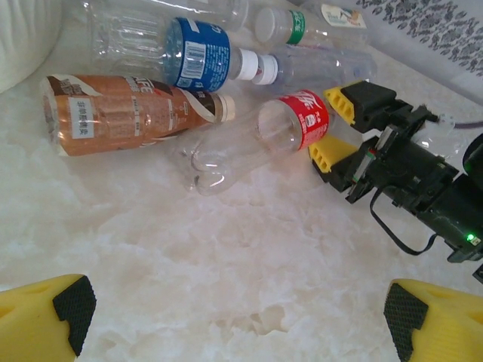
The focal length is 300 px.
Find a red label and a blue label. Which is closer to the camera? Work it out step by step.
Red label: pixel (309, 108), depth ~ 30.4 cm
Blue label: pixel (204, 72), depth ~ 27.0 cm
Comparison: 27.0 < 30.4
Closer to the camera: blue label
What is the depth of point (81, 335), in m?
0.089
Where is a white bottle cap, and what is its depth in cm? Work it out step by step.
Pixel: (267, 73)
Endpoints: (258, 68), (277, 73)
Span in the image = sqrt((277 - 258)**2 + (73 - 68)**2) = 20 px
Real span ~ 2.2 cm
Depth = focal length * real span / span in the image = 300 * 2.2 / 20 = 33.0 cm
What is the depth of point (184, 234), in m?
0.275
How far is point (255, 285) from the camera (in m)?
0.295
